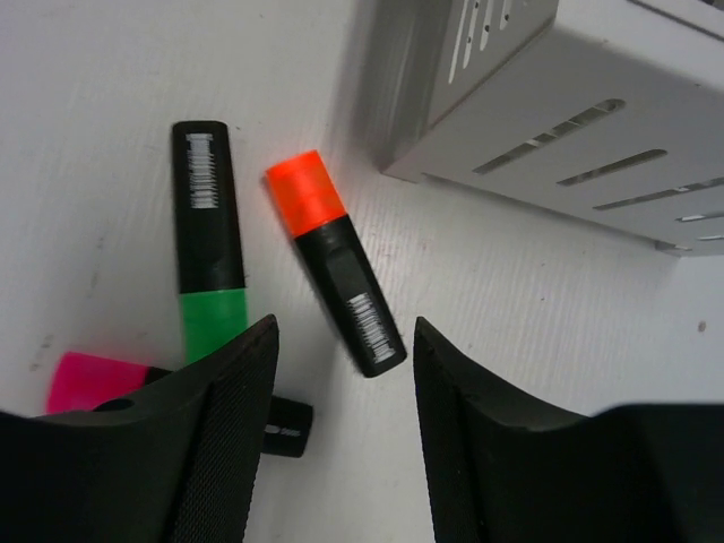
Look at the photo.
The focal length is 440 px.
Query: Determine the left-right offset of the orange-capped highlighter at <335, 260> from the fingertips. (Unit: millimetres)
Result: Left 6 mm.
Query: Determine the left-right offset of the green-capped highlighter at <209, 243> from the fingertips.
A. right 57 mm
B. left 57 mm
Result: B
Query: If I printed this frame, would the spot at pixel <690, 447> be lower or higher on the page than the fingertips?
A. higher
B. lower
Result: B
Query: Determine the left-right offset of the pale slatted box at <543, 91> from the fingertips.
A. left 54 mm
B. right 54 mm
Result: B
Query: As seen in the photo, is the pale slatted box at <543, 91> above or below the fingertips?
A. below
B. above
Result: B
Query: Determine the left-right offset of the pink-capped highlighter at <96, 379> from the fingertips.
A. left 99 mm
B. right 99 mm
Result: A
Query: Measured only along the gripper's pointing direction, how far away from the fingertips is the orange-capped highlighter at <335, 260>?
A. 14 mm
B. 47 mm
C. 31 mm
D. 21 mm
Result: B
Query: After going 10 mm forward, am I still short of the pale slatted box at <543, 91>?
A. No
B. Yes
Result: B
